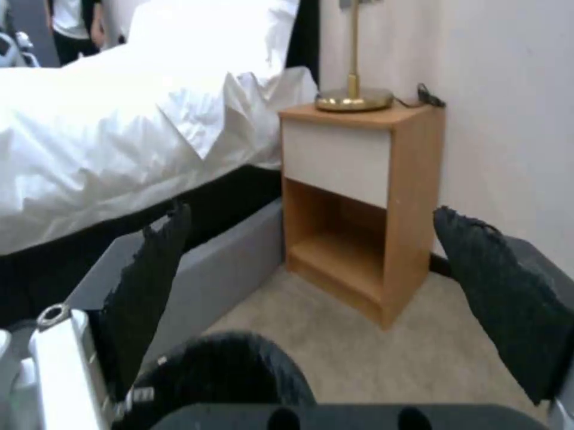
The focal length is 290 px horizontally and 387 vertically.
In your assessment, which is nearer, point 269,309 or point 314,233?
point 269,309

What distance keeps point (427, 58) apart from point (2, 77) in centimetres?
106.0

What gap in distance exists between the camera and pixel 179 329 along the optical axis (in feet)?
2.646

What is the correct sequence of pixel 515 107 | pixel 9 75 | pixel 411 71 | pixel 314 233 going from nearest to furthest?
pixel 9 75, pixel 515 107, pixel 411 71, pixel 314 233

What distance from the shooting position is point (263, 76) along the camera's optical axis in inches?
38.22

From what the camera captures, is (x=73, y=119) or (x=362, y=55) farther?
(x=362, y=55)

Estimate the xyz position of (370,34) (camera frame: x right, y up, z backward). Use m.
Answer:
(0.289, 0.483, -1.027)

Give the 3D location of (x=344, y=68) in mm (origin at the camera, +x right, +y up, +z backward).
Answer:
(217, 427, -1125)

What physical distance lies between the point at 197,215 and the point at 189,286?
15.1 centimetres

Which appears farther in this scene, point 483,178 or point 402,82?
point 402,82

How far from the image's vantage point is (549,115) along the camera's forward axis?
0.732 m

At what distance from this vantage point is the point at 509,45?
0.761 metres

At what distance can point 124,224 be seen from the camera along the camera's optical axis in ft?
2.296

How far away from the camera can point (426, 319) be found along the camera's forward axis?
33.11 inches

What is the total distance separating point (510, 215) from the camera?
0.828 meters

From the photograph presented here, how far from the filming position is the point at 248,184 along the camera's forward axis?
3.142 ft

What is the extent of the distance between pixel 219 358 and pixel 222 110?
44.5cm

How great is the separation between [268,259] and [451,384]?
60.0 cm

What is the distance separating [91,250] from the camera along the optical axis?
0.664m

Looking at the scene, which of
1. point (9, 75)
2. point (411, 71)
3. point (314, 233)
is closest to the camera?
point (9, 75)

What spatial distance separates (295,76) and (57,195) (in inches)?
32.14

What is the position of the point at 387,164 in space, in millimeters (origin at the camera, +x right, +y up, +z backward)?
(240, 94, -705)

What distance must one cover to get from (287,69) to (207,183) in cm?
46.2
